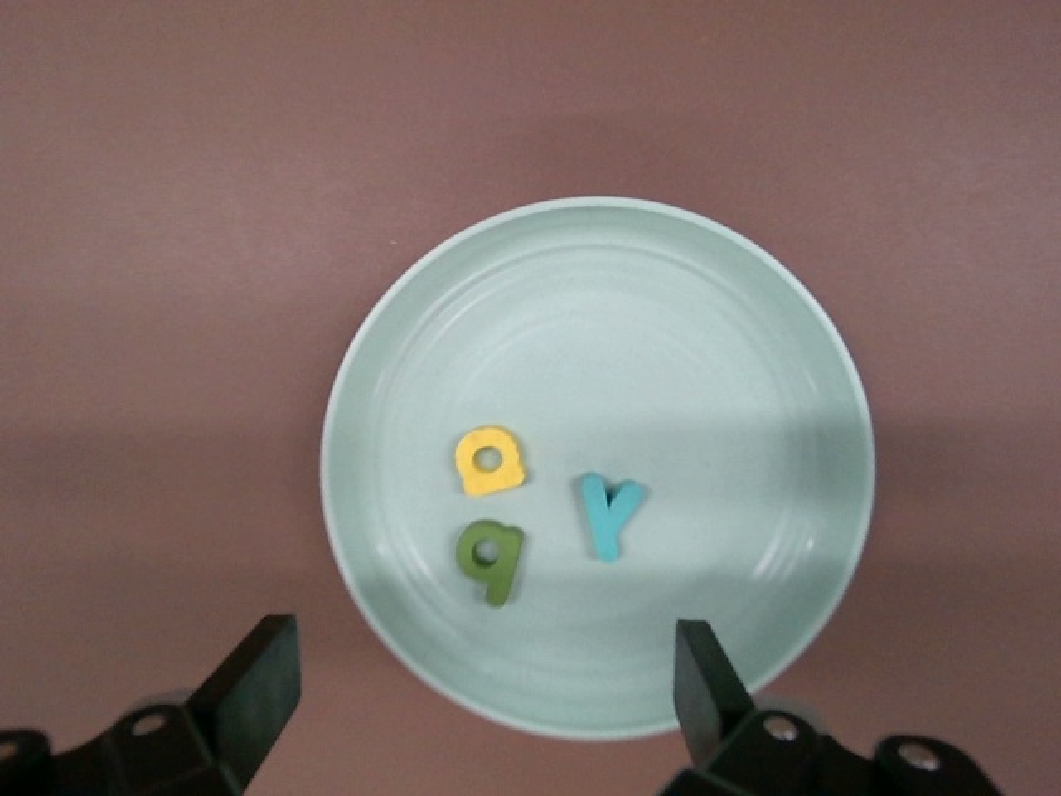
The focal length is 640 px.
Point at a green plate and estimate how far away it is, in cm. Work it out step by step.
Location: (730, 332)
Edge pixels: (346, 584), (845, 349)
Span in the image = sqrt((845 - 346)^2 + (584 - 349)^2) = 552 px
Actual span ≈ 19.7 cm
Depth = focal length * actual span / span in the image = 640 * 19.7 / 552 = 22.8 cm
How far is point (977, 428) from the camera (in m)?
0.246
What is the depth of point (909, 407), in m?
0.247
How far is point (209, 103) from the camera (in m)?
0.249
